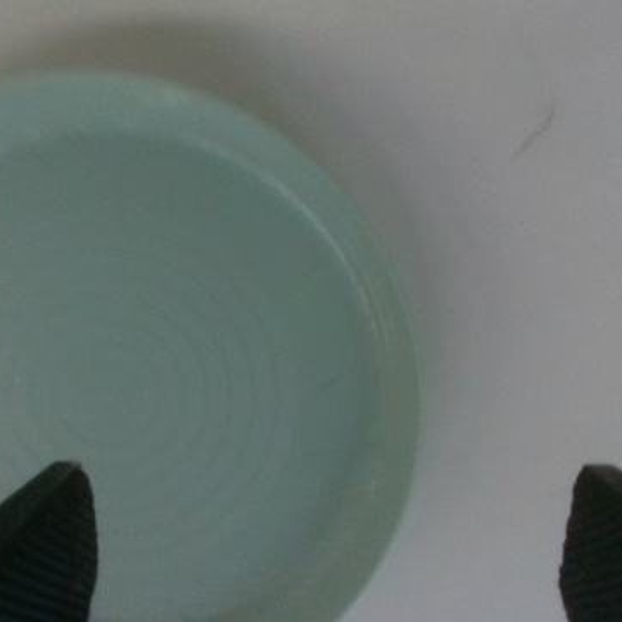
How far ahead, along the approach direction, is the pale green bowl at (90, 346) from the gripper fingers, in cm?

Approximately 11.5 cm.

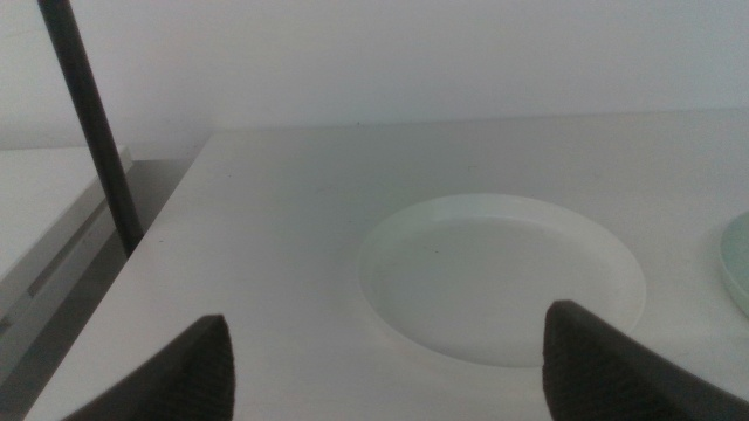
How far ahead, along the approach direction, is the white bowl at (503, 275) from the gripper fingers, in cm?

Approximately 23.8 cm.

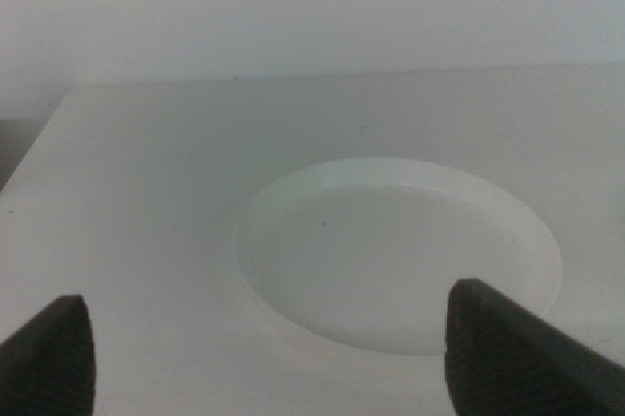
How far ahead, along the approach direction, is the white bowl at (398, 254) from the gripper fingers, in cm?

Approximately 23.5 cm.

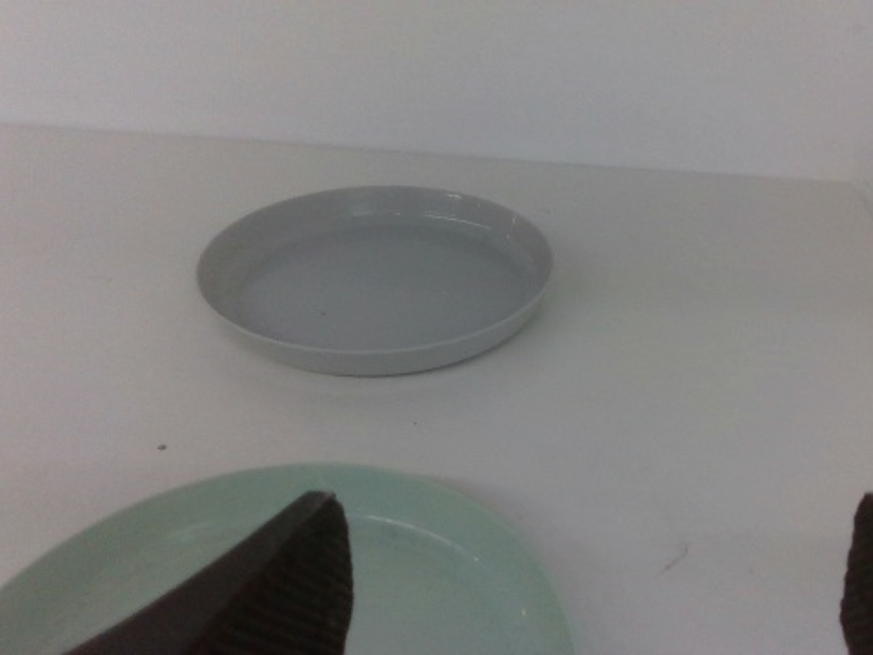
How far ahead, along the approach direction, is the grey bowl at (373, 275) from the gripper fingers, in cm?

Approximately 34.5 cm.

